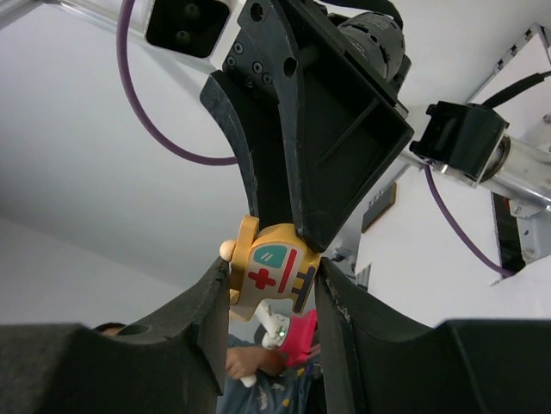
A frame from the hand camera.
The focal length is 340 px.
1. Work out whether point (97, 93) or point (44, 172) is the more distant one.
Point (44, 172).
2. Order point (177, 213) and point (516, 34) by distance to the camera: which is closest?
Point (516, 34).
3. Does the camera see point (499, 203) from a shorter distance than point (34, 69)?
Yep.
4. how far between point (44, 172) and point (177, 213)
54.1 cm.
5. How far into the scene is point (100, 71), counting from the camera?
86.4 cm.
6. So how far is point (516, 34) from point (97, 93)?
97.9 cm.
